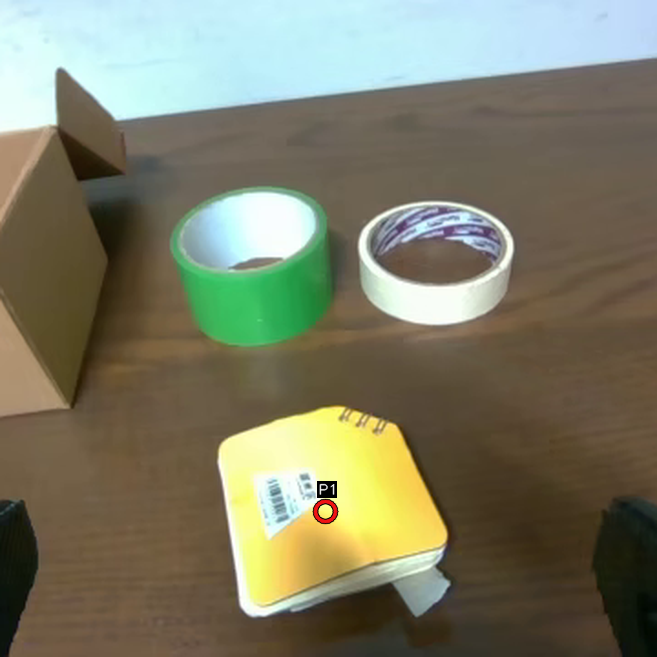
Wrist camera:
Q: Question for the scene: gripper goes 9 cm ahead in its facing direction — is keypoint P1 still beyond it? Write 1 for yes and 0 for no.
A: 1
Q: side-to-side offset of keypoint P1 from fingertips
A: Right 0.5 cm.
